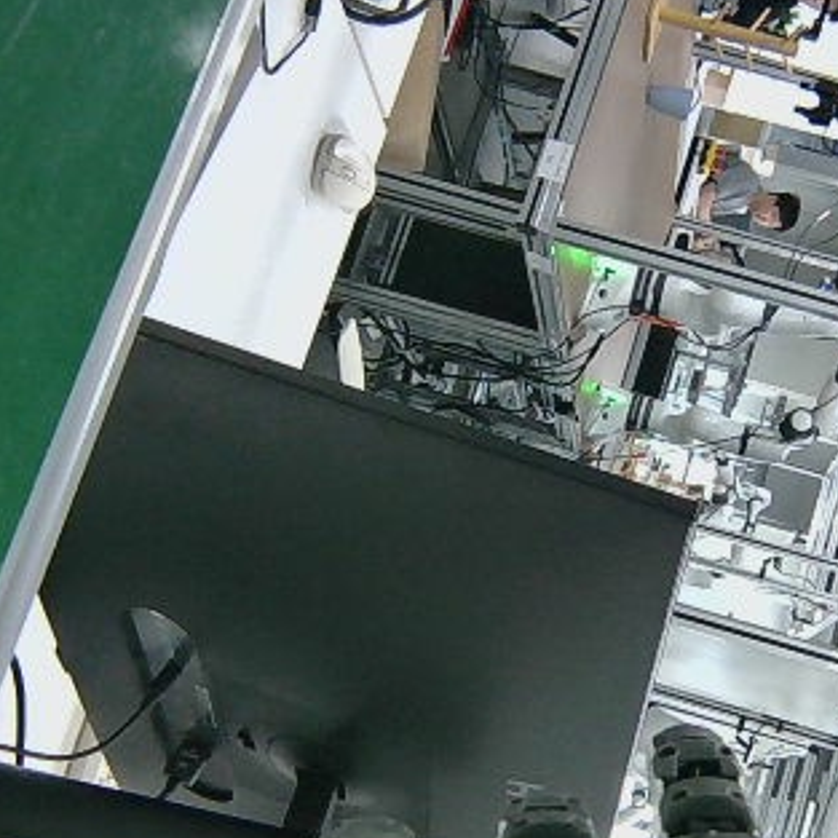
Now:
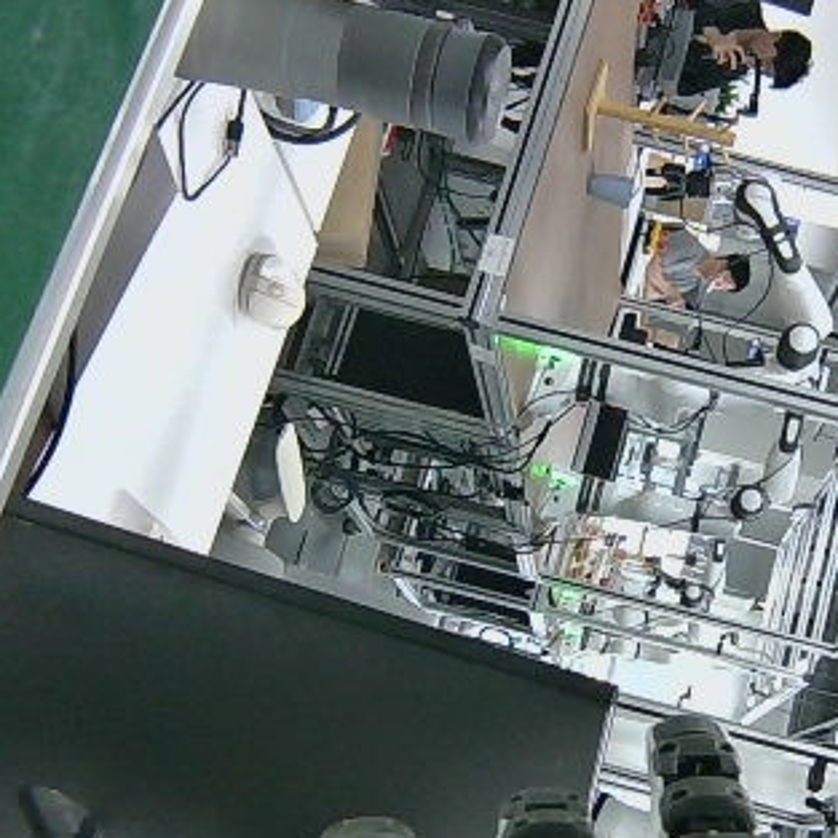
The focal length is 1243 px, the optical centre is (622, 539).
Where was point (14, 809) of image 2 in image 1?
[116, 633]
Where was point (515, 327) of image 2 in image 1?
[571, 235]
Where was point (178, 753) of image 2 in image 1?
[275, 572]
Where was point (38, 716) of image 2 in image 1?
[144, 535]
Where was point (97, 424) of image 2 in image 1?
[180, 291]
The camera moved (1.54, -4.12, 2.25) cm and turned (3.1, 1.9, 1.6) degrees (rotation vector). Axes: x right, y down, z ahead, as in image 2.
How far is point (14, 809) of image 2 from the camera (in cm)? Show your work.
Match in image 1: (116, 633)
Lens distortion: small
Corrected for the turn = (116, 633) rotated by (-3.1, -1.9, -1.6) degrees = (68, 718)
Parallax in y = 718 - 809 = -91 px
Pixels from centre = 718 - 539 = 179 px
Depth = (focal length × move down - pixels from centre × move ahead) / parallax = (1243 × (-4.12) - 179 × 2.25) / (-91) = (-5121.16 - 402.75) / (-91) = -5523.91 / (-91) = 60.7 cm
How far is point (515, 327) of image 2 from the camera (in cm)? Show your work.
Match in image 1: (571, 235)
Lens distortion: small
Corrected for the turn = (571, 235) rotated by (-3.1, -1.9, -1.6) degrees = (523, 307)
Parallax in y = 307 - 327 = -20 px
Pixels from centre = 307 - 539 = -232 px
Depth = (focal length × move down - pixels from centre × move ahead) / parallax = (1243 × (-4.12) - (-232) × 2.25) / (-20) = (-5121.16 - (-522)) / (-20) = -4599.16 / (-20) = 230.0 cm
